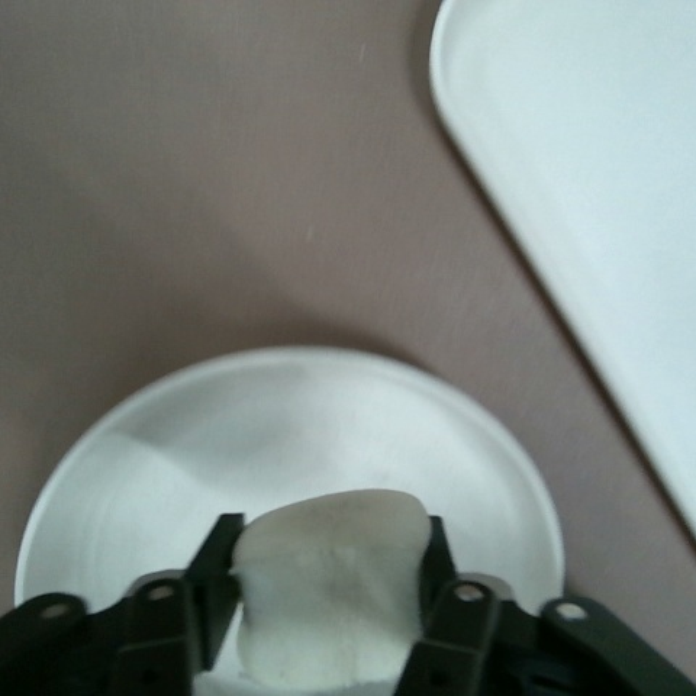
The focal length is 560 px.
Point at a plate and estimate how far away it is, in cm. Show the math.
Location: (258, 431)
Edge pixels: (50, 479), (541, 481)
Apparent size = sqrt((541 - 50)^2 + (481 - 479)^2) = 491 px
True size ≈ 16.7 cm
Distance = focal length * true size / apparent size = 560 * 16.7 / 491 = 19.0 cm
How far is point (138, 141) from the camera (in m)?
0.18
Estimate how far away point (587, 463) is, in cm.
22.8
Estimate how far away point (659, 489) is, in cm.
23.4
